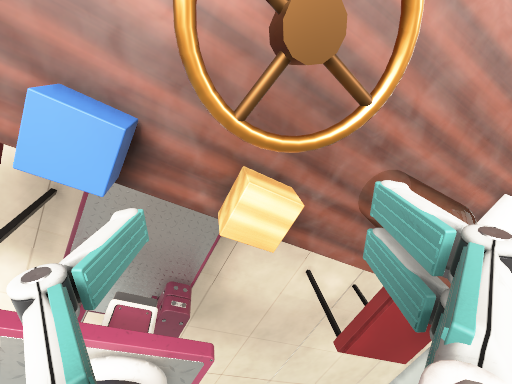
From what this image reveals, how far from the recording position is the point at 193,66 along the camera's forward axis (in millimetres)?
188

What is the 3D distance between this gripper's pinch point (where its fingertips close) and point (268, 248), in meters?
0.259

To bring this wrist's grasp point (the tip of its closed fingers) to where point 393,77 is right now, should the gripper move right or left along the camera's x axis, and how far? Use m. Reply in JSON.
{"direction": "right", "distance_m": 0.117}

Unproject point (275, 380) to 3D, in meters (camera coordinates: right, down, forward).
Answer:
(0.162, 1.568, 2.118)

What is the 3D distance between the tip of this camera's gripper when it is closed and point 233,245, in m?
1.323

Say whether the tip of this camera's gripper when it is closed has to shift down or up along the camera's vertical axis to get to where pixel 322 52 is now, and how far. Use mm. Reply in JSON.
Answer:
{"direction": "up", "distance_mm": 119}

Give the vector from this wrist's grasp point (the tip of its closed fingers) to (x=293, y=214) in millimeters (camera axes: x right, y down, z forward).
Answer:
(52, 15, 230)

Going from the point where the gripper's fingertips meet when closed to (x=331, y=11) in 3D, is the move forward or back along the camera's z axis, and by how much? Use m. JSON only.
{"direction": "forward", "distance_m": 0.046}

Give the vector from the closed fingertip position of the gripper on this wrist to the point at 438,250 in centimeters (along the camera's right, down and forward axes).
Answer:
(5.8, 0.2, -4.7)

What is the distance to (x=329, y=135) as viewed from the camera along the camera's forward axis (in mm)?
232

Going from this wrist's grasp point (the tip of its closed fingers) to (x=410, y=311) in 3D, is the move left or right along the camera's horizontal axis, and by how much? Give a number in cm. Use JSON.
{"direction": "right", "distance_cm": 5.9}

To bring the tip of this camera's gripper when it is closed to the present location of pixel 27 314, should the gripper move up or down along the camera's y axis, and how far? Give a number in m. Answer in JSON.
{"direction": "down", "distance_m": 0.018}

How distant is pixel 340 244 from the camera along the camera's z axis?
1.587 feet

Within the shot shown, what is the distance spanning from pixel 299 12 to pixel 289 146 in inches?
3.88

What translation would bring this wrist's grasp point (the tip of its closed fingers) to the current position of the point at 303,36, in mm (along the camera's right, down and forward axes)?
(33, -126, 50)

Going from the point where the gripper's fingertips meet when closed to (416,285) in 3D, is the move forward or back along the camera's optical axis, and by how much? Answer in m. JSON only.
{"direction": "back", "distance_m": 0.035}

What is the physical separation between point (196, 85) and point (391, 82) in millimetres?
165

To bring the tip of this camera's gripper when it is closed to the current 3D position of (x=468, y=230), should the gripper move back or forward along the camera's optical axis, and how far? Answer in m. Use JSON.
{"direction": "back", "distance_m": 0.051}

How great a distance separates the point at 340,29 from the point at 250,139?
103 mm

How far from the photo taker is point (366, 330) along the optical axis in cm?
110.3
